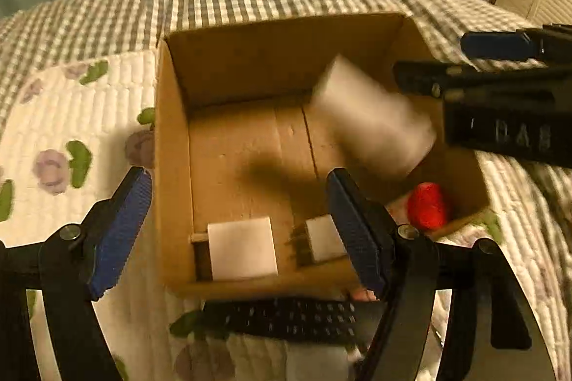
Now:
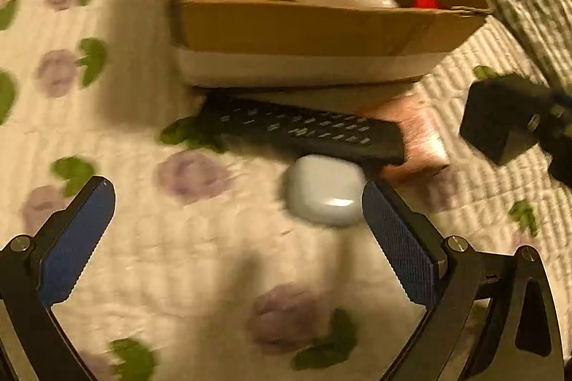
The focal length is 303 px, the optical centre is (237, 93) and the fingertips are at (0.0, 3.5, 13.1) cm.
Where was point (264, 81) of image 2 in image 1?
[257, 287]
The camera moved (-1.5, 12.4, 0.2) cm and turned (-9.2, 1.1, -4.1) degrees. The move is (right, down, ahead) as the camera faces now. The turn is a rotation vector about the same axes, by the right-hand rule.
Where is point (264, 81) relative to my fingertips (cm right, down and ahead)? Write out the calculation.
Match in image 1: (257, 287)
Lens distortion: too large to triangulate
Depth ≈ 21.2 cm
Right of the camera = (x − centre x) × depth / focal length = (264 − 237) × 21.2 / 303 = 1.9 cm
Down from the camera = (y − centre y) × depth / focal length = (81 − 93) × 21.2 / 303 = -0.8 cm
From the fingertips = (right, down, depth) − fingertips = (1.9, -0.8, 21.2) − (0.0, 3.5, 13.1) = (1.9, -4.3, 8.1) cm
Is that point where the fingertips would close? no
